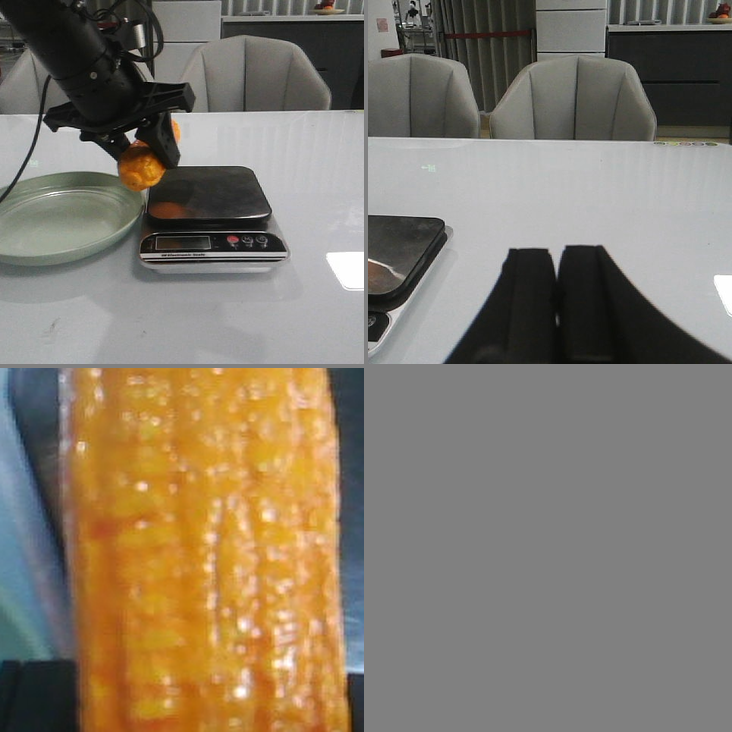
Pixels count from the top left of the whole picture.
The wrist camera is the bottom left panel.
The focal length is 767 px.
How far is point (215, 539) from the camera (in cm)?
8.9
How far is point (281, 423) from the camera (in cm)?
9.3
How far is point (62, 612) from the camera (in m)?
0.18
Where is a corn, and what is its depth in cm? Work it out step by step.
Position in the image: (209, 615)
Edge pixels: (72, 588), (337, 576)
Apparent span = √((337 - 72)² + (588 - 576)²) = 265 px
True span ≈ 3.3 cm
Distance = focal length × true span / apparent span = 767 × 3.3 / 265 = 9.6 cm
